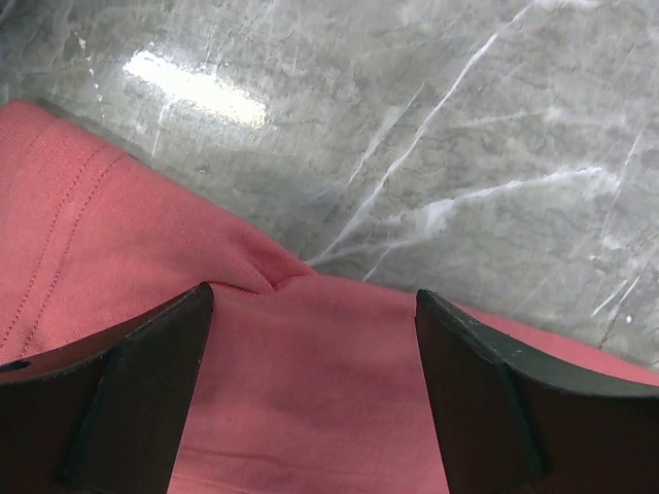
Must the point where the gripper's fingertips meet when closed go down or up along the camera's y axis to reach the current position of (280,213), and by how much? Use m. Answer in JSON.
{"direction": "up", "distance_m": 0.032}

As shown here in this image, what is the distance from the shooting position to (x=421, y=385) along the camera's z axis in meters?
0.173

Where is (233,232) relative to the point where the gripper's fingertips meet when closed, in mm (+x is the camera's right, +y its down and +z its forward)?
(-29, -24, 1)

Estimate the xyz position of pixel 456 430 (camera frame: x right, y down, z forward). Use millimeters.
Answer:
(33, 46, 102)

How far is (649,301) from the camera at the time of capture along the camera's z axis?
0.200 metres

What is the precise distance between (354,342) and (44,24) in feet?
0.511

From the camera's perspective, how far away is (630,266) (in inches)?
7.62

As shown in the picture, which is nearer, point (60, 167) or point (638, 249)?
point (60, 167)

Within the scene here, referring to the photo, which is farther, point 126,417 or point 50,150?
point 50,150

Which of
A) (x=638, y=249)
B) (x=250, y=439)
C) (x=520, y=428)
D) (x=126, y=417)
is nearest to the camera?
(x=520, y=428)

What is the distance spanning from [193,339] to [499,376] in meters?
0.094

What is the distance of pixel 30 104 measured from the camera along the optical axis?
0.132 m

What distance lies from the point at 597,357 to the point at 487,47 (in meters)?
0.155

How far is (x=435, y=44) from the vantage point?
6.09 inches

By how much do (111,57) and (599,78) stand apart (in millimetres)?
194

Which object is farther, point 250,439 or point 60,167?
point 250,439

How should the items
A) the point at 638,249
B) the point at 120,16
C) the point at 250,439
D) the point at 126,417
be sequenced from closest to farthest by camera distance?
the point at 126,417 → the point at 120,16 → the point at 250,439 → the point at 638,249

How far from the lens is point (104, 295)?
0.476 ft

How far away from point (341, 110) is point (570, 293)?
0.138m

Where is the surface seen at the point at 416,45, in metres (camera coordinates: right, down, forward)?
(0.034, -0.078, 0.153)

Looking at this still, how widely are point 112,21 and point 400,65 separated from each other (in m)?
0.102

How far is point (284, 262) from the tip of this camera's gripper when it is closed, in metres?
0.018

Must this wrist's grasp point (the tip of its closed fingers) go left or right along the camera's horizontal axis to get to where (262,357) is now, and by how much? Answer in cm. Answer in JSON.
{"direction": "left", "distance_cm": 2.0}

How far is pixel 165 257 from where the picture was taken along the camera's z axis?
0.146 meters

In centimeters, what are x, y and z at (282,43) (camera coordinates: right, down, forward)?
(-1.6, -7.4, 14.4)

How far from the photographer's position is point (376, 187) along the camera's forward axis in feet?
0.529

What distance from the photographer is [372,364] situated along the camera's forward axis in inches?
6.64
